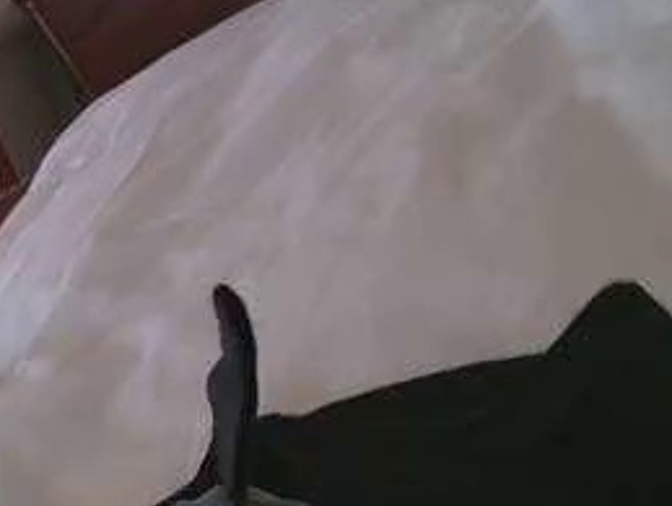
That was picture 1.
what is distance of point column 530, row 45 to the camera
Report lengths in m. 0.629
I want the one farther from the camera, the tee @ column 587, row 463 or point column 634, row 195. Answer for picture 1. point column 634, row 195
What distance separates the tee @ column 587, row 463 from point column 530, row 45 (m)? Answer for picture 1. 0.378
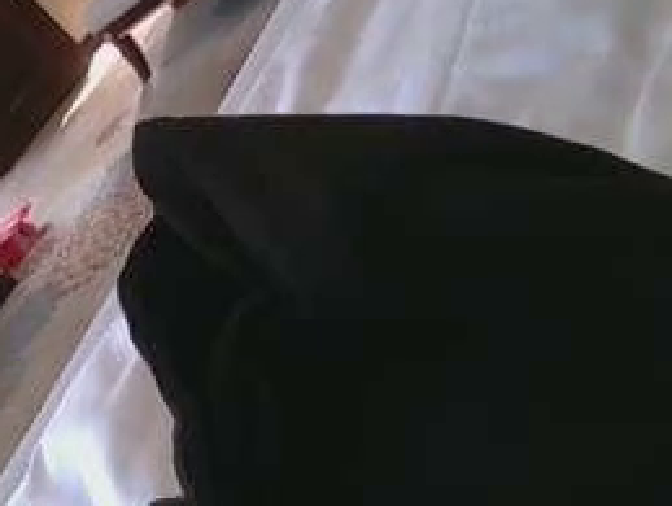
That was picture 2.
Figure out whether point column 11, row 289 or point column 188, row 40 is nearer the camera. point column 11, row 289
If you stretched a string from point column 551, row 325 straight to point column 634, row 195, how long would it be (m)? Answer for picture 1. 0.080
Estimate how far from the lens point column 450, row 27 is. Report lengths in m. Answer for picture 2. 0.592
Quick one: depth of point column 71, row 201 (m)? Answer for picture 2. 3.645
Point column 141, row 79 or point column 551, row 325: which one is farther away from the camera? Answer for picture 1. point column 141, row 79
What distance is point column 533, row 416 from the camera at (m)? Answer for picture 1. 0.334
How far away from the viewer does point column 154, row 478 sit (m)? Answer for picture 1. 0.428
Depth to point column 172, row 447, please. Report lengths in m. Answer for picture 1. 0.444
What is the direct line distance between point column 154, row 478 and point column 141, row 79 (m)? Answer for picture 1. 1.065
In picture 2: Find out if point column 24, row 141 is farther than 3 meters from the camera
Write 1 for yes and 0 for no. 1
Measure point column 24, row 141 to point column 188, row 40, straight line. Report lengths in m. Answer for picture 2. 1.393
